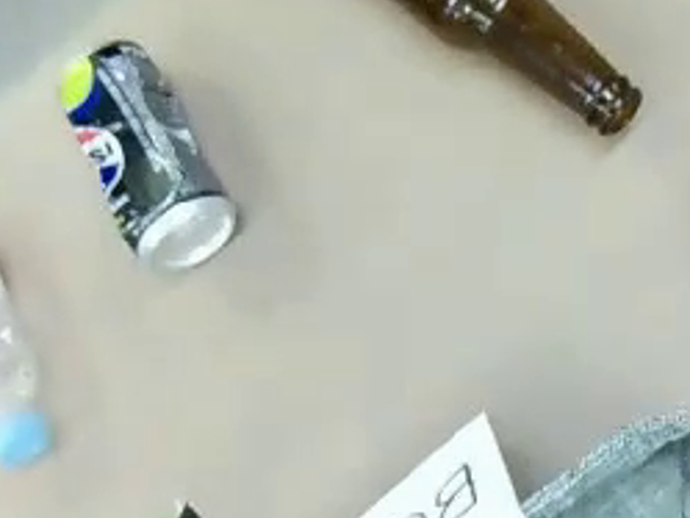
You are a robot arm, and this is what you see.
**Question:** For this image, determine the depth of the can located at (167,200). (Unit: mm) Roughly is fine. Tell me briefly.
**Answer:** The can located at (167,200) lies at roughly 451 millimetres from the camera.

**Question:** Tell me how wide the can located at (167,200) is. (Unit: mm) Roughly is fine. Tell me briefly.
**Answer:** Width-wise, the can located at (167,200) comes in at 50 millimetres.

